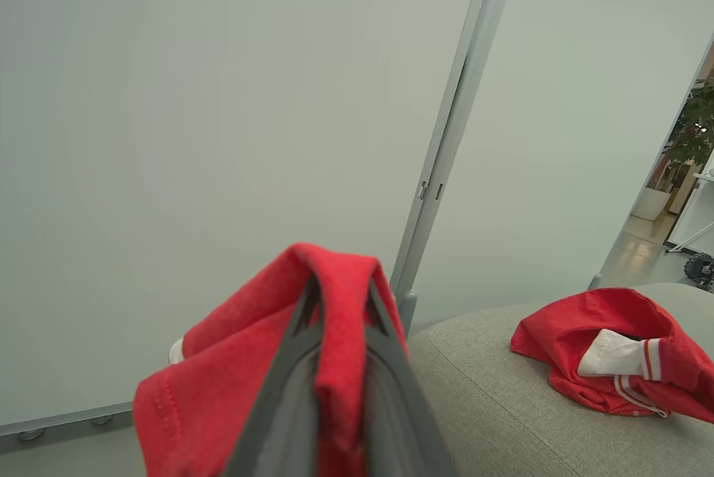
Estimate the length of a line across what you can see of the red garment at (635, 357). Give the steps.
True size ≈ 12.7 cm
Edge pixels: (609, 412), (661, 307)
Size in the image = √((661 - 609)² + (412 - 307)²) = 117 px
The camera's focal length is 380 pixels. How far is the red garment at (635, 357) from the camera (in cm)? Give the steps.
Depth = focal length × true size / size in the image = 380 × 12.7 / 117 = 41.2 cm
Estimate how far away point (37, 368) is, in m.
0.532
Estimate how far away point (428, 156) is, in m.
0.743
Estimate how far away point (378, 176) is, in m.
0.697
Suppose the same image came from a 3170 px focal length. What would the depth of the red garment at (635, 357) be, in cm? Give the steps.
Depth = focal length × true size / size in the image = 3170 × 12.7 / 117 = 344.1 cm
